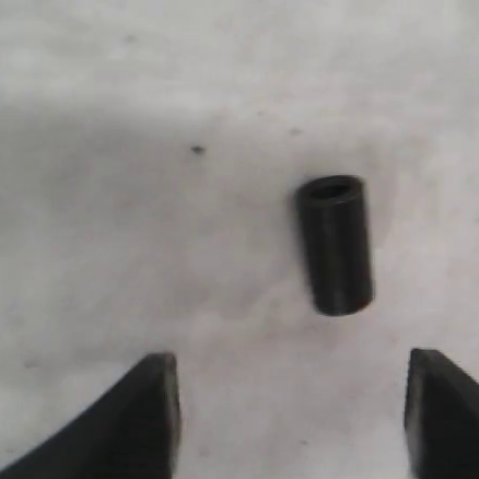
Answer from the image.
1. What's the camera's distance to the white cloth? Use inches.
4.2
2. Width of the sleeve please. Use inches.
0.7
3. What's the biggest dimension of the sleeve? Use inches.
1.5
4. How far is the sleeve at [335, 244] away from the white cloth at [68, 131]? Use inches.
2.6
